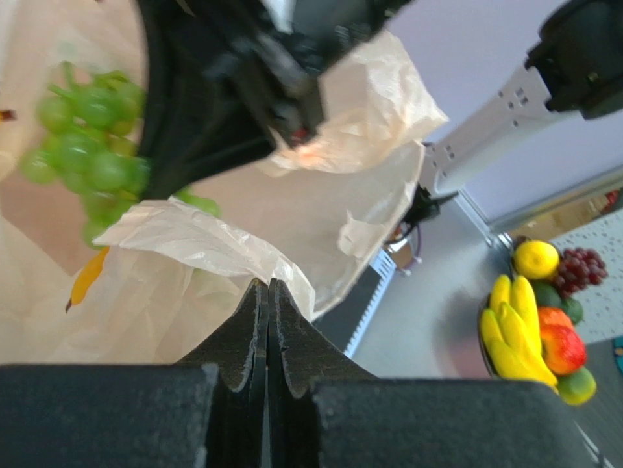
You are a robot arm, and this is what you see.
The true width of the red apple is 6.5 cm.
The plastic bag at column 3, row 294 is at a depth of 22.9 cm.
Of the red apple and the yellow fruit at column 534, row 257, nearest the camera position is the red apple.
